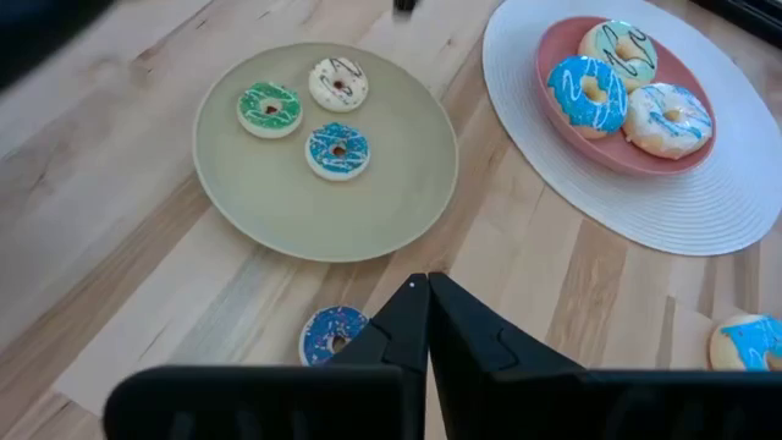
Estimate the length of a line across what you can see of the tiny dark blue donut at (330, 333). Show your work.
Physical size: about 4.3 cm
Edge pixels: (301, 358), (351, 308)
Apparent size = sqrt((351 - 301)^2 + (358 - 308)^2) = 71 px
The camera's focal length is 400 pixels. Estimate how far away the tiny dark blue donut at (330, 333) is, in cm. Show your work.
Distance = focal length * physical size / apparent size = 400 * 4.3 / 71 = 24.2 cm
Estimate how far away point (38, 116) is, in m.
0.281
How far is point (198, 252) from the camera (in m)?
0.266
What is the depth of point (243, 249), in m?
0.274
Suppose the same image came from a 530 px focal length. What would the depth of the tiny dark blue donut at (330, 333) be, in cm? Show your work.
Distance = focal length * physical size / apparent size = 530 * 4.3 / 71 = 32.1 cm
